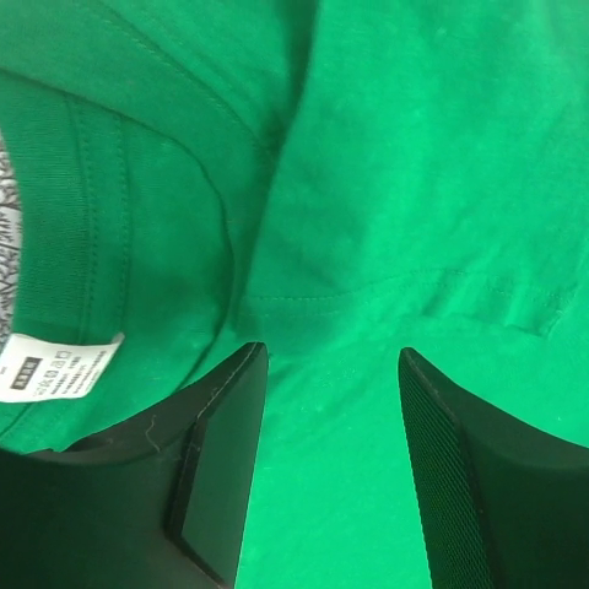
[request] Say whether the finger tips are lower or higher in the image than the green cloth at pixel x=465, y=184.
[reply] Lower.
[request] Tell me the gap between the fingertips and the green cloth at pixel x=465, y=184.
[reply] roughly 7.6cm
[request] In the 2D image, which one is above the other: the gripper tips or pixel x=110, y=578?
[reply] The gripper tips.
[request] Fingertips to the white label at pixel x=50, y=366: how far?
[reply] Approximately 8.0cm.
